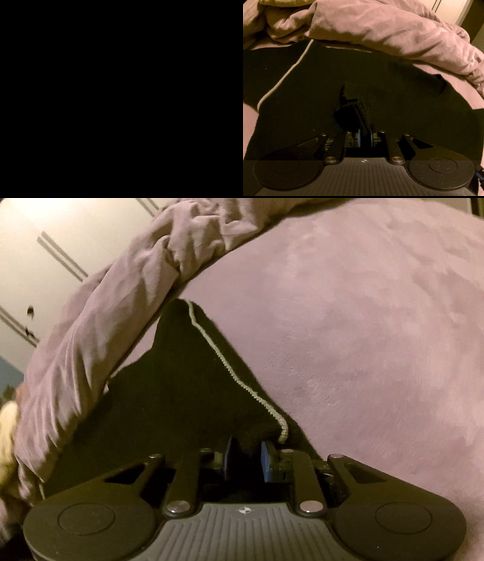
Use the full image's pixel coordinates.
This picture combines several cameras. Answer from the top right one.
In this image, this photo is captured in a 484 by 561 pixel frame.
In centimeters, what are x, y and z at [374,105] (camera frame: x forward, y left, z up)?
(19.2, -1.8, -0.8)

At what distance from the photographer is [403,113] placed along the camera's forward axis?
0.192m

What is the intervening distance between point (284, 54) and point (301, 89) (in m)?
0.141

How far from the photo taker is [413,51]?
0.901 feet

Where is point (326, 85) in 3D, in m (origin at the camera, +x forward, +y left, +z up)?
(0.192, 0.066, 0.026)

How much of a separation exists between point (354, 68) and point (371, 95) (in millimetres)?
69

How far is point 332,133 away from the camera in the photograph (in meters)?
0.154

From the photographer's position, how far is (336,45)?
0.281m

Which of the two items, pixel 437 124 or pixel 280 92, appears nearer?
pixel 280 92

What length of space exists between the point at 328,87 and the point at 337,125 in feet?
0.232

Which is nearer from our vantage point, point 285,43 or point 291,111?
point 291,111

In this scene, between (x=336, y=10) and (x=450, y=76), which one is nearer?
(x=336, y=10)

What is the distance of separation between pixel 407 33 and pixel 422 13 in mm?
367

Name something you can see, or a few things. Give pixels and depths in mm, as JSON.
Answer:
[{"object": "rumpled pink duvet", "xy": [371, 27], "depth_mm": 241}, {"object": "small round crosshair symbol", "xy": [363, 160], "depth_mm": 62}, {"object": "black garment", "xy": [315, 84], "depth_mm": 187}]

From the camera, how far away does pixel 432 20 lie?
41.9 cm

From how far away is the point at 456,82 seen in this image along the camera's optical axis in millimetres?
303

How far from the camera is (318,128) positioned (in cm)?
15.3

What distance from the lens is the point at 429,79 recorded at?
0.248 meters
